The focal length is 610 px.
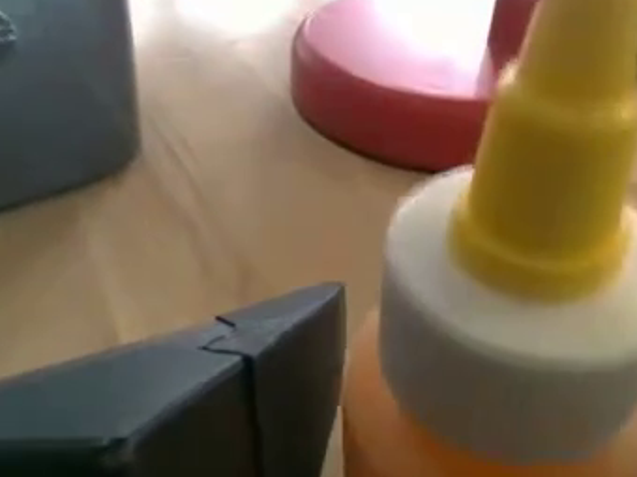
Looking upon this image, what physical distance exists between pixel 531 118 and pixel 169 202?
19.0 centimetres

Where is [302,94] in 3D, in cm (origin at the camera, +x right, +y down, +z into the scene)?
(-0.6, -6.2, 26.1)

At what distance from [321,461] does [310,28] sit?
22.1 cm

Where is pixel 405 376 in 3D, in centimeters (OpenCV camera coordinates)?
(0.9, 1.4, 6.1)

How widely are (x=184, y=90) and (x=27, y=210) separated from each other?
0.320ft

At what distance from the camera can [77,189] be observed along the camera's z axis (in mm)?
229

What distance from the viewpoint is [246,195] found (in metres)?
0.225

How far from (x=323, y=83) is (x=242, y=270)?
93mm

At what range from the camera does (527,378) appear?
1.99 inches

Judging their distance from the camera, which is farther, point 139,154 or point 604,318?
point 139,154

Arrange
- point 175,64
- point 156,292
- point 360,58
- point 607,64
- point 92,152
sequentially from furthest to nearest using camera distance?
point 175,64, point 360,58, point 92,152, point 156,292, point 607,64

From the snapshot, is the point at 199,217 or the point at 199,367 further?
the point at 199,217

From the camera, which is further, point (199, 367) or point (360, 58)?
point (360, 58)

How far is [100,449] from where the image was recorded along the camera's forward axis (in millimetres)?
38

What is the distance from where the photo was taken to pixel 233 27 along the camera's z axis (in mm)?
350

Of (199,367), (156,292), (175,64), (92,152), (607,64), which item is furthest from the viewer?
(175,64)

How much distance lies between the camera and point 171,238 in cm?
20.8

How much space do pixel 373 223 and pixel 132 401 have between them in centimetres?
16.2

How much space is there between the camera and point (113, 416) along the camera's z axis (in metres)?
0.052

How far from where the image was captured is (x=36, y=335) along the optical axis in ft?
0.585

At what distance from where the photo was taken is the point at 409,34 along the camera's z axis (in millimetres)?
262

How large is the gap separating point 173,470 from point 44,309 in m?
0.156

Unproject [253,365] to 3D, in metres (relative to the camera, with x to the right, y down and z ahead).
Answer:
(-0.007, 0.014, 0.067)
